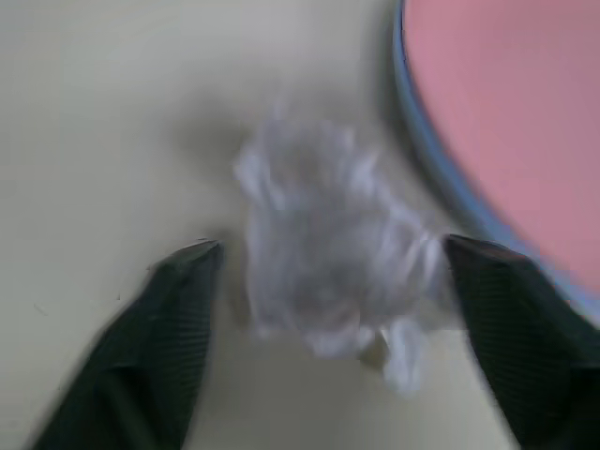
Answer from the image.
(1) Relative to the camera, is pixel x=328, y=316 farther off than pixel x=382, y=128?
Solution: nope
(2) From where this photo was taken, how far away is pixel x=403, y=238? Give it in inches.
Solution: 3.9 inches.
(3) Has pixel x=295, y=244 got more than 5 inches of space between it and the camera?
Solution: nope
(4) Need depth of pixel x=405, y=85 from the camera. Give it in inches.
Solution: Maybe 4.9 inches.
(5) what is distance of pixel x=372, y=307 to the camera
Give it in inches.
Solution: Approximately 3.7 inches.
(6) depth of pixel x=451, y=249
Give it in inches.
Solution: The camera is 3.9 inches from pixel x=451, y=249.
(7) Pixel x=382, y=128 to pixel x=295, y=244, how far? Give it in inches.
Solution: I'd say 2.8 inches.
